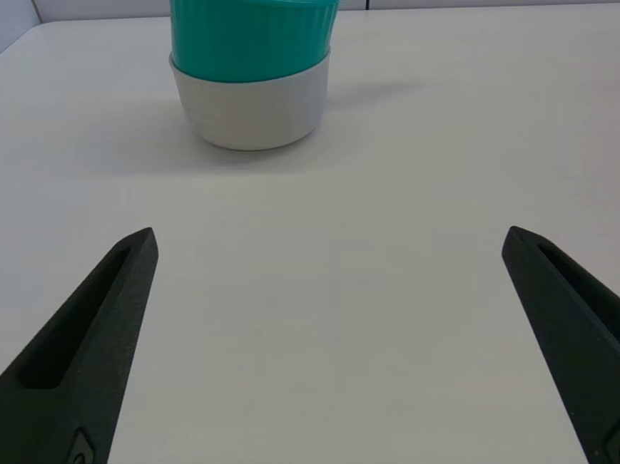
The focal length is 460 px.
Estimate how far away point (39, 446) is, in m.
0.06
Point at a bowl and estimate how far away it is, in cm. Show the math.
Pixel: (250, 110)
Edge pixels: (181, 102), (324, 101)
Span in the image = √((324 − 181)² + (102 − 101)²) = 143 px
Actual span ≈ 10.5 cm
Depth = focal length × actual span / span in the image = 460 × 10.5 / 143 = 33.8 cm
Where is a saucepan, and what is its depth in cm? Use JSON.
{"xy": [251, 38], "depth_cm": 27.7}
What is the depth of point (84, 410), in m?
0.08
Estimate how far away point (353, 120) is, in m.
0.37
